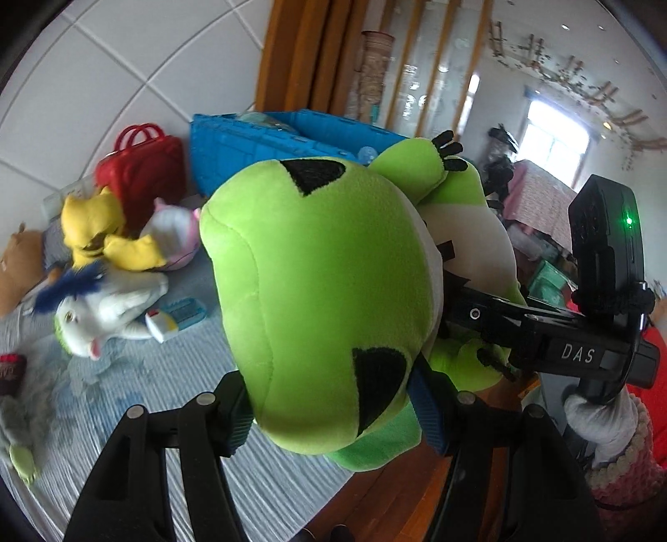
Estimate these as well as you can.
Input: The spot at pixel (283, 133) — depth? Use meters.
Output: 0.335 m.
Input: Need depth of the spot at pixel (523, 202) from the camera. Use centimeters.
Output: Approximately 256.4 cm.
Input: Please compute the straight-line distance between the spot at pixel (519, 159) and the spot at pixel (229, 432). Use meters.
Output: Best guess: 4.504 m.
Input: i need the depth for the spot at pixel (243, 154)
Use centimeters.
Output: It's roughly 39.4 cm from the lens.
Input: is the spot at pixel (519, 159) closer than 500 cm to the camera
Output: Yes
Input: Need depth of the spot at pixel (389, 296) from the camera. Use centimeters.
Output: 9.1 cm.
